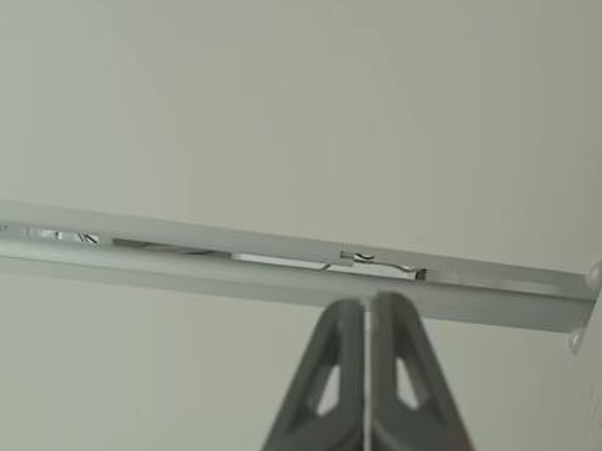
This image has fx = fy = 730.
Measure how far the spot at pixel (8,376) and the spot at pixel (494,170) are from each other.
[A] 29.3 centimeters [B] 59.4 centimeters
B
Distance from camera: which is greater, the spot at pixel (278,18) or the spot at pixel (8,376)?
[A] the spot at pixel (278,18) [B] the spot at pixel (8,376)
B
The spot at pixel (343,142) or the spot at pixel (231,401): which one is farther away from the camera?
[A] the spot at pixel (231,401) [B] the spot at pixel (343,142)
A
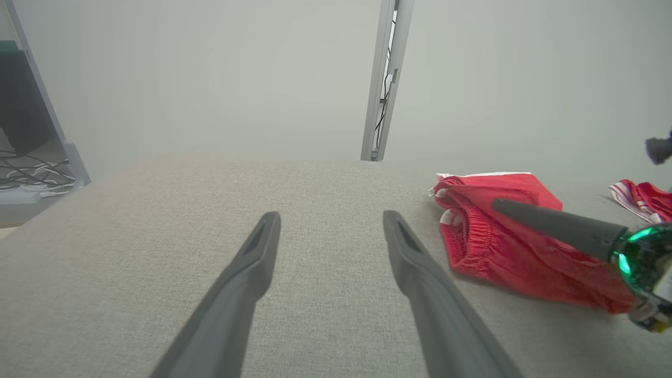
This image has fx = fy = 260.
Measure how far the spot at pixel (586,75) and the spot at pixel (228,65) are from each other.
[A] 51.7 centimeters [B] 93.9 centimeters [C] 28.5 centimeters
B
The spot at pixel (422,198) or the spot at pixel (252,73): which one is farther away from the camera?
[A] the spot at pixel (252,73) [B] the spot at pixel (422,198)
A
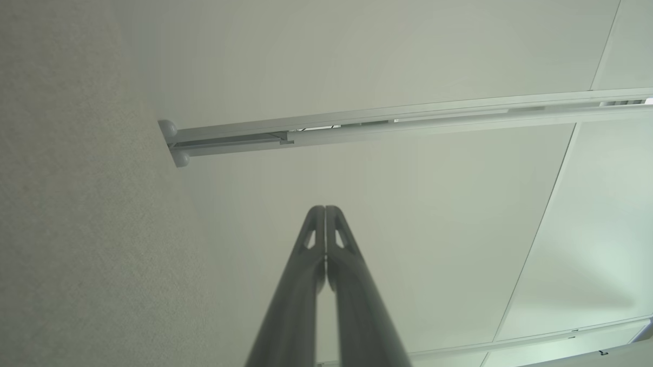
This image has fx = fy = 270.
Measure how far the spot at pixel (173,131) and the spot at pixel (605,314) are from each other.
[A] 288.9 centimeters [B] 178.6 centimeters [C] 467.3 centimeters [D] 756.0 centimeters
B
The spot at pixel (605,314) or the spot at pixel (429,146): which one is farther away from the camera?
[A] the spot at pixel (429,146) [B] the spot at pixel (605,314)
B
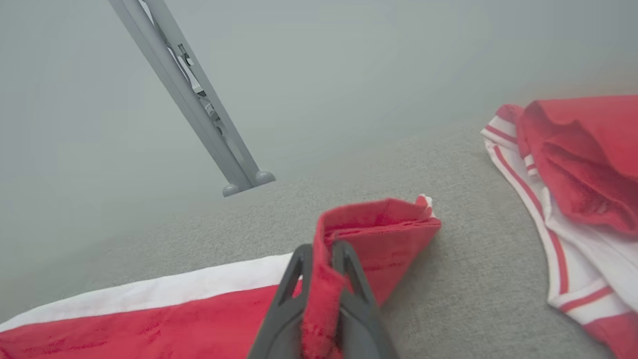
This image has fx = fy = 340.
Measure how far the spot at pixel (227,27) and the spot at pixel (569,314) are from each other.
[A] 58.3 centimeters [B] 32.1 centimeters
A
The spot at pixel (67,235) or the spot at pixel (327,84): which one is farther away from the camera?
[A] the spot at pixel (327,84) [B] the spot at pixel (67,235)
B
